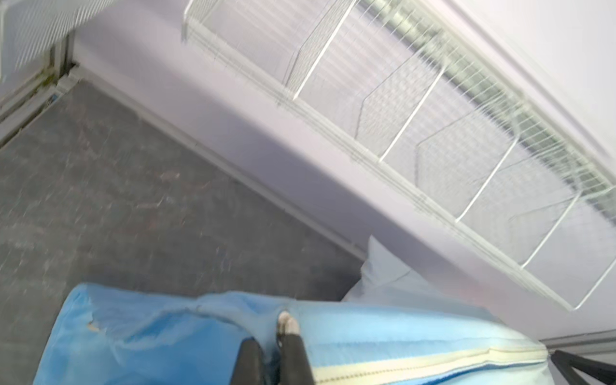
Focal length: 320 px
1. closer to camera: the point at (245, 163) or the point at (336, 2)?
point at (336, 2)
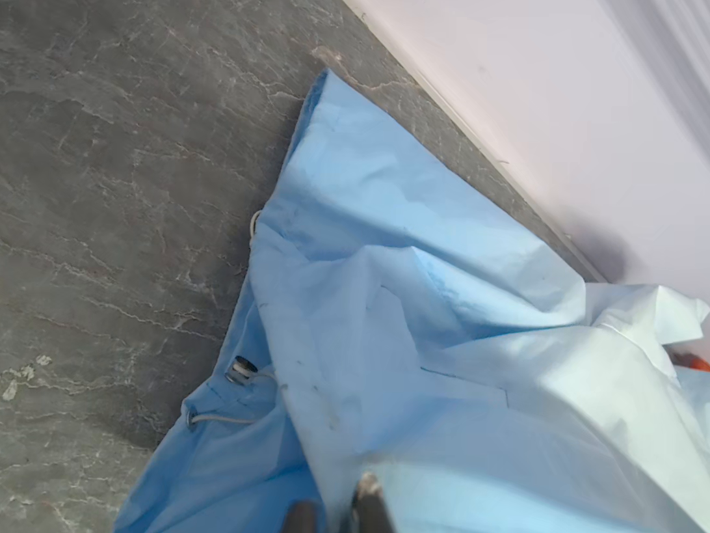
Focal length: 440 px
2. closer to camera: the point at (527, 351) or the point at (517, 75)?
point at (527, 351)
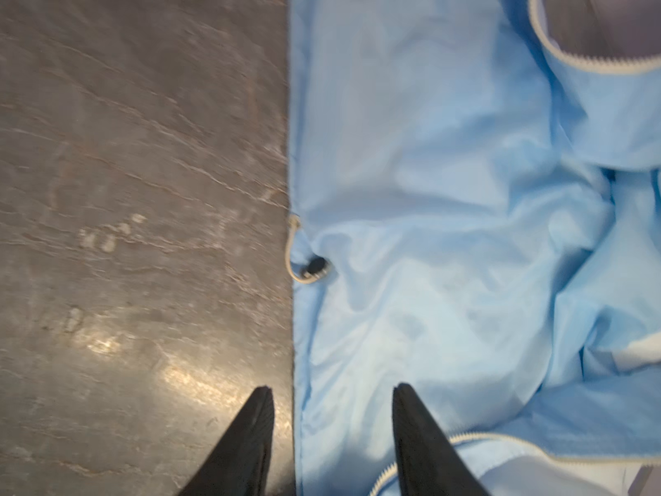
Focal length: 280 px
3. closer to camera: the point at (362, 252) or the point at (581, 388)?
point at (362, 252)
